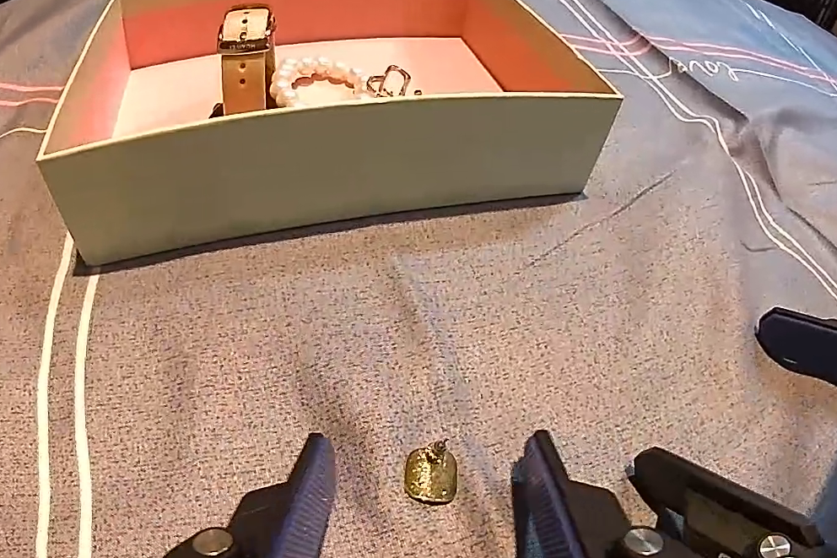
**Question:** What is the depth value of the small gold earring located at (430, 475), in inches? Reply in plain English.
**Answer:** From where the picture was taken, the small gold earring located at (430, 475) is about 4.8in away.

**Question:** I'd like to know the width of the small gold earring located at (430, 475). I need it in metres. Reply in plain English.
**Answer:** Measured across, the small gold earring located at (430, 475) comes to 0.013m.

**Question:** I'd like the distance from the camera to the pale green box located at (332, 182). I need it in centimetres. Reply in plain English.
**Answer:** Measured from the camera, the pale green box located at (332, 182) is 16.1cm away.

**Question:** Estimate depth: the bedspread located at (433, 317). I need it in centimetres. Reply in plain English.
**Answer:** The bedspread located at (433, 317) appears at a camera distance of 15.5cm.

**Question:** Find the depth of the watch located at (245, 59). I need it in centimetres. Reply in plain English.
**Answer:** From where the picture was taken, the watch located at (245, 59) is about 15.8cm away.

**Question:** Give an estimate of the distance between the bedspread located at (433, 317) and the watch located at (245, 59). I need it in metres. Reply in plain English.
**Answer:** The bedspread located at (433, 317) and the watch located at (245, 59) are 0.111m apart.

